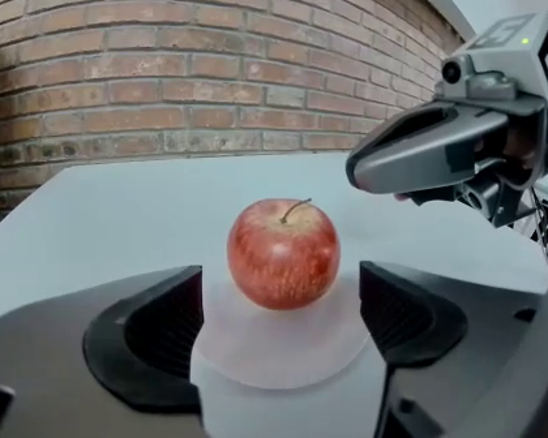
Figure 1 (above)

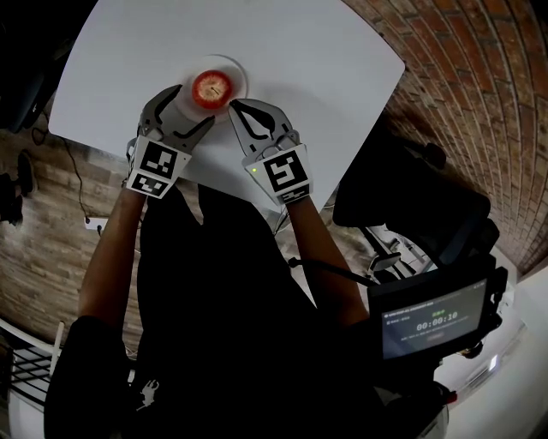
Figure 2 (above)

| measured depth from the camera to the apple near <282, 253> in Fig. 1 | 11.0 cm |
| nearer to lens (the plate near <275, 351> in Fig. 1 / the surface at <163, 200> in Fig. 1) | the plate near <275, 351> in Fig. 1 |
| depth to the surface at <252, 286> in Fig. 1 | 11.8 cm |
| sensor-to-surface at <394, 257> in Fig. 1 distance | 21.4 cm |
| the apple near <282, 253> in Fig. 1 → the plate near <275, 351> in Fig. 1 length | 7.8 cm |
